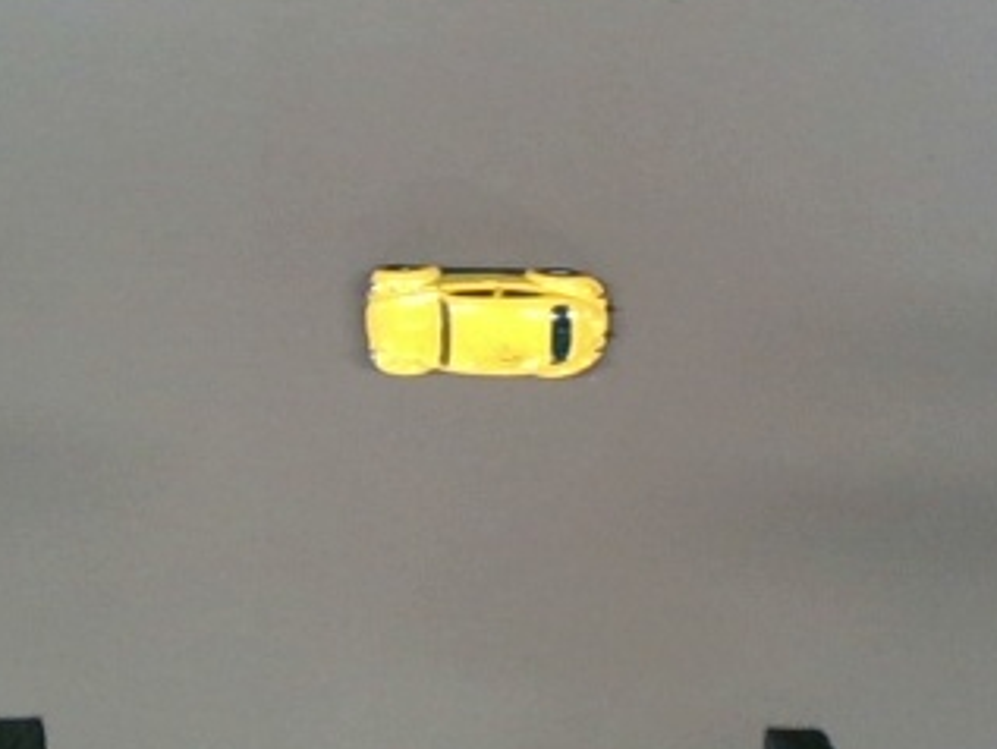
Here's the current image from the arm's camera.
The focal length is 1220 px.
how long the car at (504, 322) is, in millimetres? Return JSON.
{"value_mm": 105}
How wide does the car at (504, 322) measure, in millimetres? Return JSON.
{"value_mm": 45}
